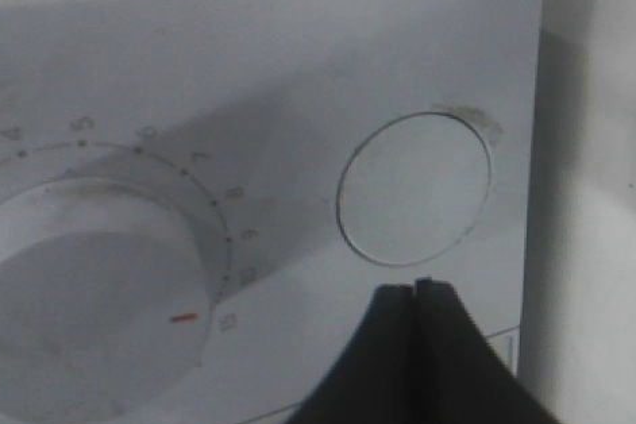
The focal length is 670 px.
Operator: Told to pick the object farther right in the photo, which should the robot choose: the round flat button near x=413, y=188 or the timer knob?
Robot: The round flat button.
Operator: Which of the round flat button near x=413, y=188 or the timer knob leaves more empty space between itself and the top of the image?
Robot: The timer knob.
Operator: If the timer knob were slid sideways to the farther side edge of the photo, which edge would it reach, left or right?
Robot: Right.
